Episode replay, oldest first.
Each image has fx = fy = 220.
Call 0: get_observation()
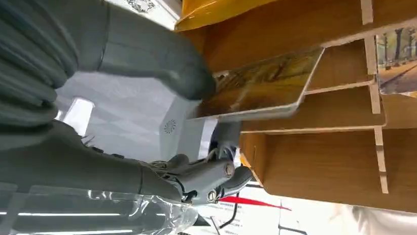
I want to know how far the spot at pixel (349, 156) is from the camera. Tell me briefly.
Approximately 19.2 cm.
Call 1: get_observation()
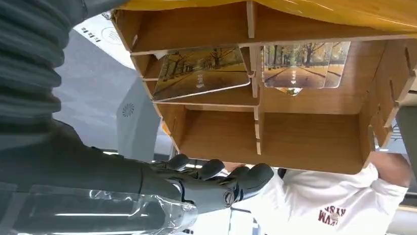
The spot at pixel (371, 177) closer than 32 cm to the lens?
no
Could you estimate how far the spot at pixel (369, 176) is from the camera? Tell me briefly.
Somewhere near 67.3 cm.
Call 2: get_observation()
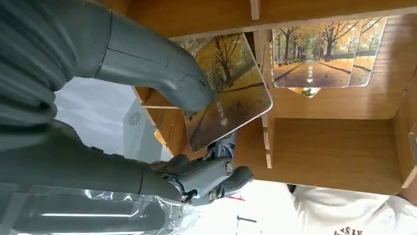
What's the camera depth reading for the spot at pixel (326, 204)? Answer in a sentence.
It's about 62.4 cm away.
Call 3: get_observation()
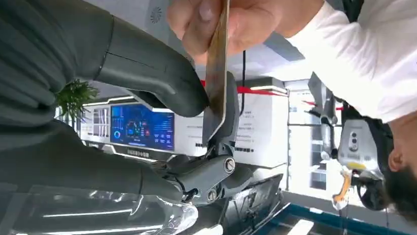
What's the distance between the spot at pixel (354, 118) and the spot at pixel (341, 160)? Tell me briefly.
Approximately 31.4 cm.
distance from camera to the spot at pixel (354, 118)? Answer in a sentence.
I'd estimate 149.7 cm.
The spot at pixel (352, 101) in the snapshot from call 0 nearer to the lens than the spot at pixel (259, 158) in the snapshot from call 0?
yes
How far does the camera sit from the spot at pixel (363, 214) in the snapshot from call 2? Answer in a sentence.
Its depth is about 59.4 cm.
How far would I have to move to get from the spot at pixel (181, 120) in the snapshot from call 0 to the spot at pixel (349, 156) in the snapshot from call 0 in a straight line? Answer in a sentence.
They're about 114.0 cm apart.
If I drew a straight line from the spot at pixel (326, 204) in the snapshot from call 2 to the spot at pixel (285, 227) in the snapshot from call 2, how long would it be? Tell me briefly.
Roughly 13.6 cm in a straight line.
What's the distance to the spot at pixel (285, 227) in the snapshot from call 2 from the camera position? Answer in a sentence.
That's 63.7 cm.
